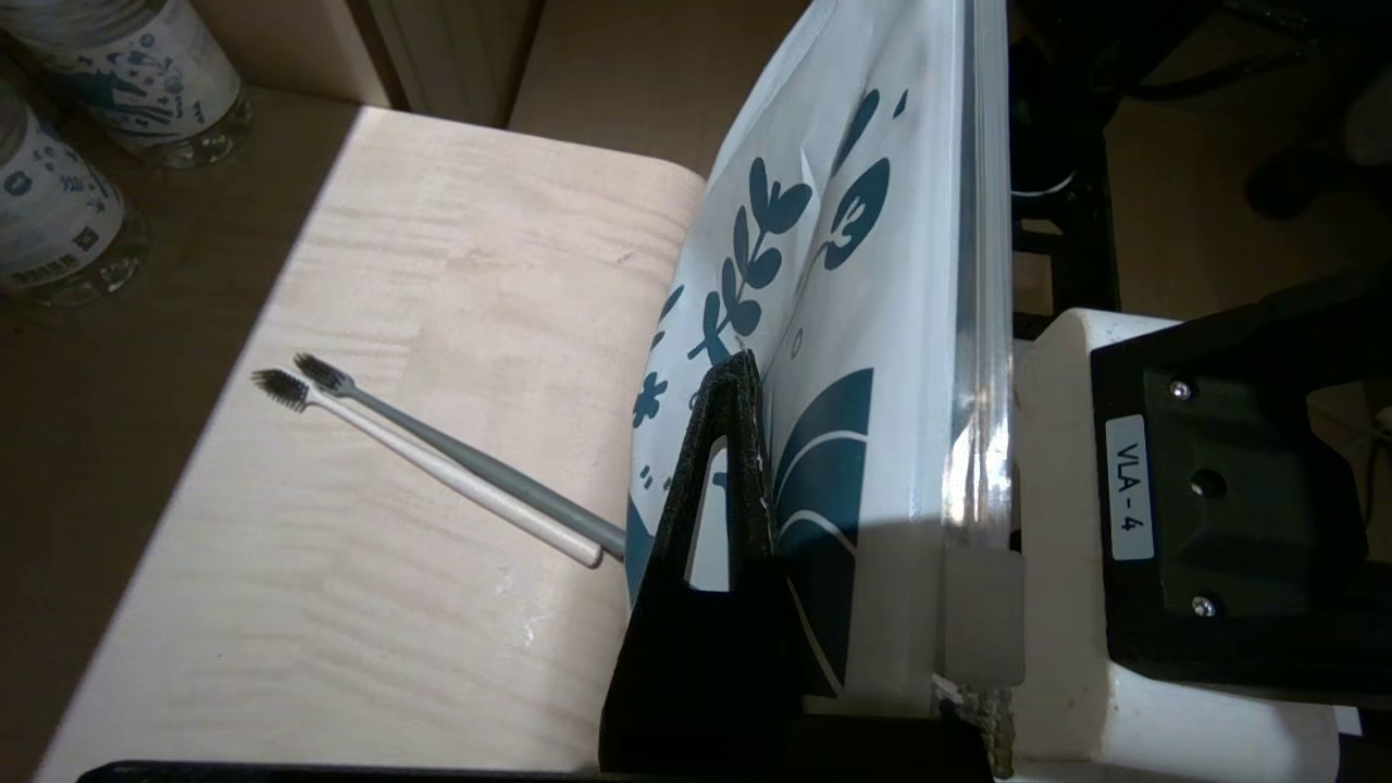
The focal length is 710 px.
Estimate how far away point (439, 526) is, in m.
0.309
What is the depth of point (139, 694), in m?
0.277
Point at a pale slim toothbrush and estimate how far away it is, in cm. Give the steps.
Location: (283, 384)
Endpoints: (257, 371), (599, 561)
Apparent size = √((599 − 257)² + (561 − 371)²) = 391 px
Physical size ≈ 17.7 cm
Depth = focal length × physical size / apparent size = 710 × 17.7 / 391 = 32.1 cm
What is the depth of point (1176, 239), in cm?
133.1
